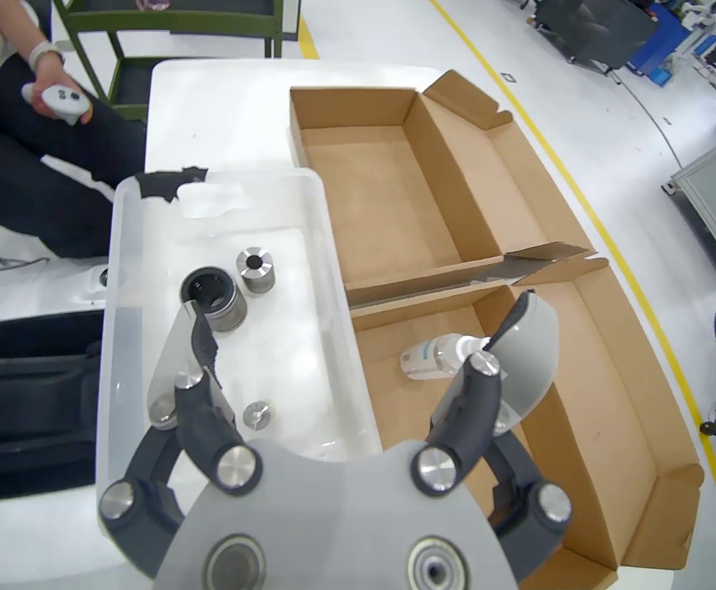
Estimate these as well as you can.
Input: distance from camera to the surface at column 398, row 317?
A: 66.2 centimetres B: 136.4 centimetres C: 15.6 centimetres D: 32.1 centimetres
Output: D
Input: is the surface at column 578, row 359 closer than 20 centimetres to the camera
A: Yes B: No
Output: B
Input: Depth of the surface at column 369, row 424 from the viewer?
A: 20.7 centimetres B: 41.8 centimetres
Output: A
Input: is the surface at column 324, row 295 more distant from the lens than the surface at column 126, row 295
A: Yes B: No
Output: A
Input: What's the spatial distance between the surface at column 333, row 13 and the surface at column 578, row 359?
A: 248.5 centimetres B: 691.7 centimetres C: 414.6 centimetres D: 148.9 centimetres
Output: A
Input: Need depth of the surface at column 277, row 148 from the camera.
A: 41.9 centimetres B: 19.8 centimetres
Output: A
Input: How much is the distance from the surface at column 324, row 295 to the surface at column 277, row 148?
A: 108.7 centimetres B: 53.6 centimetres C: 26.5 centimetres
Output: C
Input: How far is the surface at column 398, row 317 located from the surface at column 126, row 295?
A: 27.4 centimetres B: 52.4 centimetres C: 100.3 centimetres
Output: A
